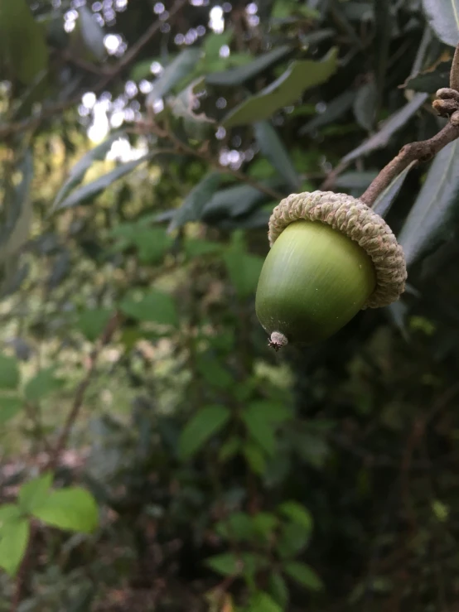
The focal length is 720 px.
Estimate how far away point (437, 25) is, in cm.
9.4
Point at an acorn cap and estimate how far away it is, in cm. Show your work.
Position in the image: (355, 229)
Opposite edges: (290, 195), (406, 277)
Size in pixels = √((406 − 290)² + (277 − 195)²) = 142 px
Physical size ≈ 1.8 cm
Distance = focal length × physical size ÷ size in pixels = 720 × 1.8 ÷ 142 = 9.1 cm
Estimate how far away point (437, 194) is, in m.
0.100
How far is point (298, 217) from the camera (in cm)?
9.4
